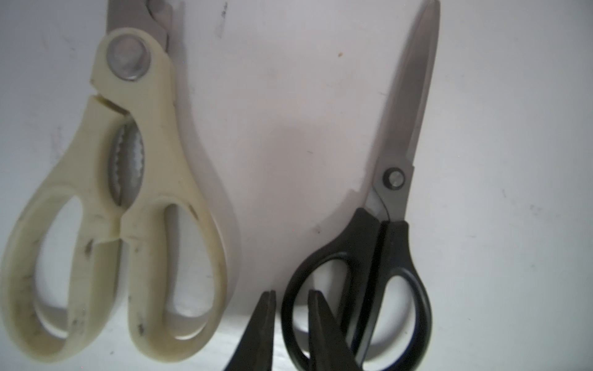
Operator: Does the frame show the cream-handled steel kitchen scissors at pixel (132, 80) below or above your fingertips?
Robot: above
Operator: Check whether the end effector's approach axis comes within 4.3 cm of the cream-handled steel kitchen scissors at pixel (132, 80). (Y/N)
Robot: N
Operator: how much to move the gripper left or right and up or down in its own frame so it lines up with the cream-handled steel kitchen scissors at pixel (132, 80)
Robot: left by 2.4 in / up by 3.3 in
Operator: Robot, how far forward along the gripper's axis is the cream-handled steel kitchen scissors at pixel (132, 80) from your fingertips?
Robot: about 1.0 in
